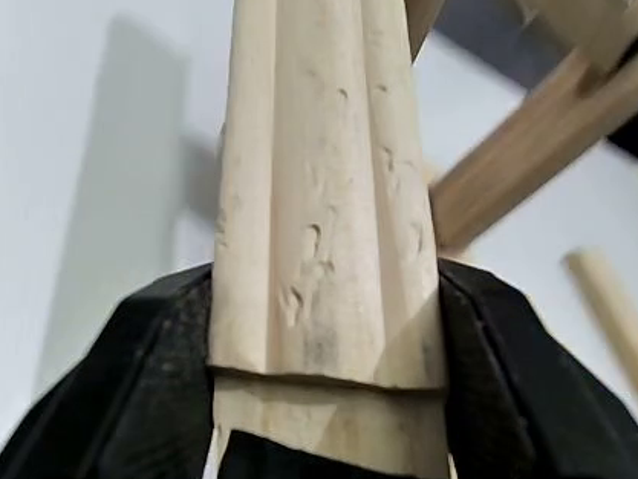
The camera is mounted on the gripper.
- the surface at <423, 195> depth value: 3.7 inches.
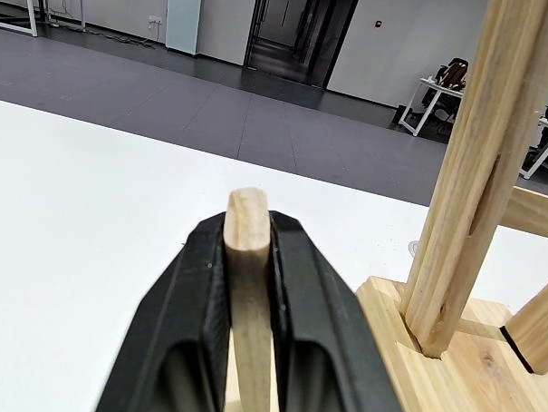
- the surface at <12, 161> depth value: 12.2 inches.
